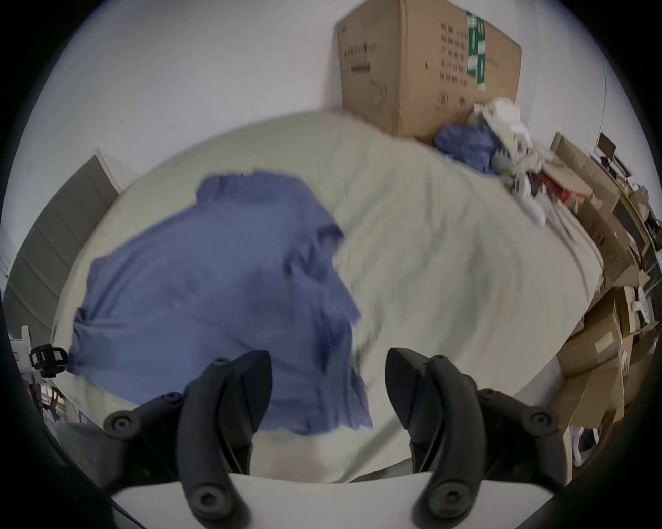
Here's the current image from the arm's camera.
point-to-point distance the surface at (444, 114)–the surface at (367, 95): 11.6 inches
the surface at (309, 111) distance to camera: 30.4 inches
viewer distance to the surface at (319, 396): 5.8 inches
the surface at (494, 224) distance from viewpoint: 9.9 inches
the surface at (367, 95) z-depth: 20.9 inches
